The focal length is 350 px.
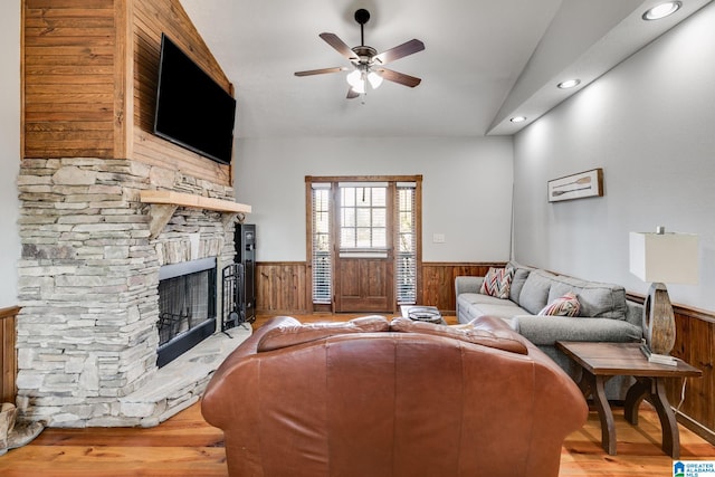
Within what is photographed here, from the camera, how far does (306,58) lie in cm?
382

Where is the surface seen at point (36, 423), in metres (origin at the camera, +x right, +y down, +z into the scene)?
(-2.17, 1.25, 2.36)

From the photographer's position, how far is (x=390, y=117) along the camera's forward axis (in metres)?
4.84

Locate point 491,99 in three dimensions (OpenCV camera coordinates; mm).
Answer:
(1708, -1772, 4477)

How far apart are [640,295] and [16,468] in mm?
4380

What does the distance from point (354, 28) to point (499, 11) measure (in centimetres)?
136

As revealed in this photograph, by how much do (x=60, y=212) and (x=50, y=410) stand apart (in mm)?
1377

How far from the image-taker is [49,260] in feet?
8.04

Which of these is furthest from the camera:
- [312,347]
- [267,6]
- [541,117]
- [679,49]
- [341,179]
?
[341,179]

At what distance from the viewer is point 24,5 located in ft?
8.16

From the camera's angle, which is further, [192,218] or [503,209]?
[503,209]

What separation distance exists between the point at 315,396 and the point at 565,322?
6.71ft

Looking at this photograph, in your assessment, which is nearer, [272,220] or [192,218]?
[192,218]

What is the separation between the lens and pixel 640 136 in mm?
2789

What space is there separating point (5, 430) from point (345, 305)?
377 cm

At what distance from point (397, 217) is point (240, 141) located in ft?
8.66

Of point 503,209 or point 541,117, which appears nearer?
point 541,117

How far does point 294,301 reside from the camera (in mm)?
5340

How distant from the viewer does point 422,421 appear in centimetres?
150

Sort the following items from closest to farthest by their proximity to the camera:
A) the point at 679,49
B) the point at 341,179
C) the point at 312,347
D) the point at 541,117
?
the point at 312,347 → the point at 679,49 → the point at 541,117 → the point at 341,179

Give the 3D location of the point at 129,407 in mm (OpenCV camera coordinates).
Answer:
(-1584, 1169, 2426)

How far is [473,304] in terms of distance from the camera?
3.88m

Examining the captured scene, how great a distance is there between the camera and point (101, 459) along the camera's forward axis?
6.84ft
